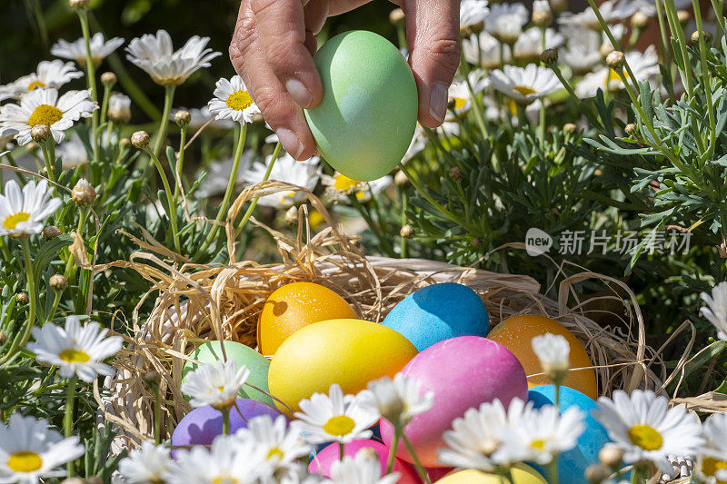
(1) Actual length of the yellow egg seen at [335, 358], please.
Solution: Maybe 0.057 m.
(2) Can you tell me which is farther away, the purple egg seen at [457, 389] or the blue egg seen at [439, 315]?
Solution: It's the blue egg.
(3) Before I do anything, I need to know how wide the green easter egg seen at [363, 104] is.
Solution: Just about 0.045 m.
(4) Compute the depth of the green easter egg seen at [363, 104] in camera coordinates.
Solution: About 0.450 m.
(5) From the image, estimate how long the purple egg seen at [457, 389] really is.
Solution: 0.056 m.
